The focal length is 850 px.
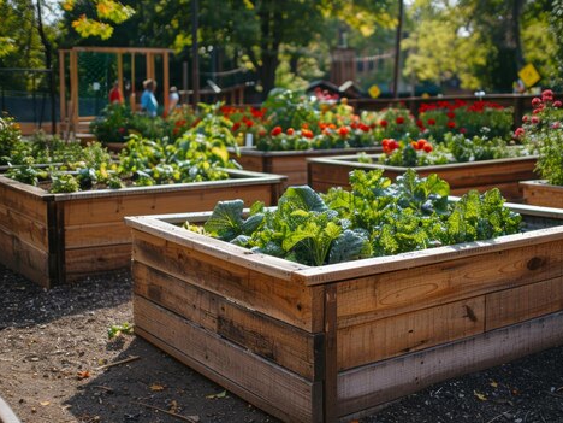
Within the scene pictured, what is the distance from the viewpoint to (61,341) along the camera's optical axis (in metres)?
5.49

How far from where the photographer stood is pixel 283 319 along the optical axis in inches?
151

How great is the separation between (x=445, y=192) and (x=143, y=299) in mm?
1990

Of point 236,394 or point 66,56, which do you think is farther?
point 66,56

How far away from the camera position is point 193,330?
15.3 ft

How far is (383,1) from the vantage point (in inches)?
1525

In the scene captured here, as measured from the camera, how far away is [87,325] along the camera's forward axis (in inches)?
229

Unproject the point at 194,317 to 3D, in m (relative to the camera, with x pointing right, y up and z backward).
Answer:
(-0.48, -0.58, -4.65)

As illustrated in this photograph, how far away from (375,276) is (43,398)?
191 cm

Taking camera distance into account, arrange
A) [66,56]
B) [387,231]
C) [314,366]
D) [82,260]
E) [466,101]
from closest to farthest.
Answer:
[314,366], [387,231], [82,260], [466,101], [66,56]

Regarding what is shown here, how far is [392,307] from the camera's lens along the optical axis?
12.9 ft

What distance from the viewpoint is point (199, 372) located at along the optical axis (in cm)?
466

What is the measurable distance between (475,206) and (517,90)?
1091 inches

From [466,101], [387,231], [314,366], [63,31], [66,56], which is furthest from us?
[66,56]

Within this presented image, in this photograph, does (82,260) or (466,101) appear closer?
(82,260)

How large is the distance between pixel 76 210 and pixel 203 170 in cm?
154

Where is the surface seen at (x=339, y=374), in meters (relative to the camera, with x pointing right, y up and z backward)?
(0.26, -0.73, -3.78)

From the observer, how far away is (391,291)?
12.8 feet

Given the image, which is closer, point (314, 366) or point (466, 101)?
point (314, 366)

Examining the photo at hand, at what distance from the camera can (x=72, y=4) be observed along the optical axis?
13414 mm

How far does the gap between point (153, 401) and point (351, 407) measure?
3.61 feet

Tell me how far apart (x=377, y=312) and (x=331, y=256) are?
18.1 inches

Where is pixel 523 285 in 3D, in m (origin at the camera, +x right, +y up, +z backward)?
(1.30, -0.39, -4.50)
